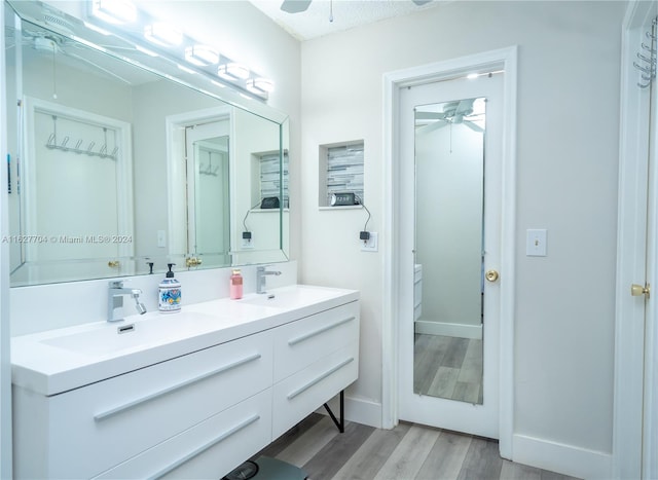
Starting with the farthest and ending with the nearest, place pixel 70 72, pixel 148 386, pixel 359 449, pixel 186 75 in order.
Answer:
pixel 359 449
pixel 186 75
pixel 70 72
pixel 148 386

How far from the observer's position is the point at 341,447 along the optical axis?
2.18 m

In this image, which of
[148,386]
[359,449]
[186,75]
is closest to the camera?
[148,386]

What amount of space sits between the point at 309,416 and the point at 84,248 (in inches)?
68.6

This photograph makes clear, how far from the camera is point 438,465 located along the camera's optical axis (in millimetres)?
2004

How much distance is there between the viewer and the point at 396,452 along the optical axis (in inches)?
83.4

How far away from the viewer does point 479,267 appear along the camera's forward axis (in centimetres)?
222

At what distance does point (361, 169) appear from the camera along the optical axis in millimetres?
2494

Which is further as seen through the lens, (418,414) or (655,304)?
(418,414)

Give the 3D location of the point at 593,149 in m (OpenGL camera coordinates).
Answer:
(1.26, 0.43, -1.88)

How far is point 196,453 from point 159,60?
5.04 feet

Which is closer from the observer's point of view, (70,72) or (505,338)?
(70,72)

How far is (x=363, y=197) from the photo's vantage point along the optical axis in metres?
2.44

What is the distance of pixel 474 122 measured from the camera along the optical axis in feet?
7.32

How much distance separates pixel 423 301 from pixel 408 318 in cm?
13

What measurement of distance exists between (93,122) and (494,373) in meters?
2.26

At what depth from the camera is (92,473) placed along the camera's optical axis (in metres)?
0.99

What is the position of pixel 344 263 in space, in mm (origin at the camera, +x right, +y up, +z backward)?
(101, -150, -2514)

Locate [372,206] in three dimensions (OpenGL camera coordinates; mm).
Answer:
(266, 206, -2408)

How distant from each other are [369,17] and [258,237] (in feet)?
4.74

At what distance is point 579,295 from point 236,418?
167 cm

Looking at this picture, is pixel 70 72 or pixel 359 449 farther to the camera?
pixel 359 449

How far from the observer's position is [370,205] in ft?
7.92
